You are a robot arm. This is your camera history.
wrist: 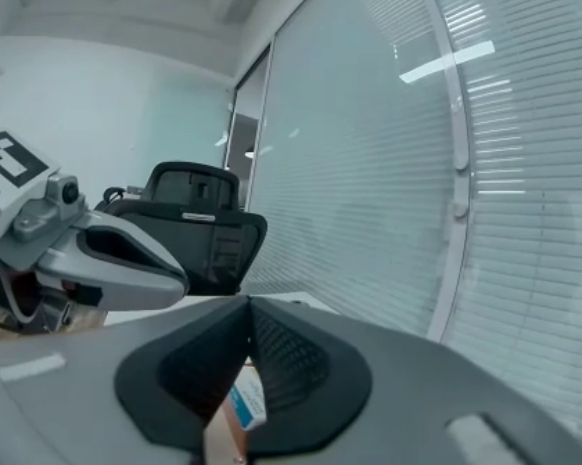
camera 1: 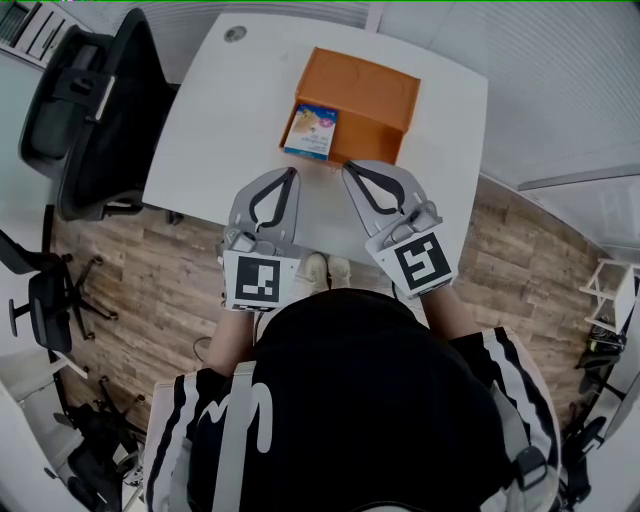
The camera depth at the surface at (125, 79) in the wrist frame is one hundred twenty-eight centimetres.
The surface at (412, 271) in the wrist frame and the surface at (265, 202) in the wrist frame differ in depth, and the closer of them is the surface at (412, 271) in the wrist frame.
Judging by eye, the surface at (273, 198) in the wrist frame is one hundred eight centimetres from the camera.
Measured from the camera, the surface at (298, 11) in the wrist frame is ninety-six centimetres away.
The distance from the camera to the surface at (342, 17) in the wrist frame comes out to sixty-nine centimetres.
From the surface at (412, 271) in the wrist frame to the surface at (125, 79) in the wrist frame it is two hundred fifty-six centimetres.
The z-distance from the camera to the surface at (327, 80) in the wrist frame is seventy-nine centimetres.
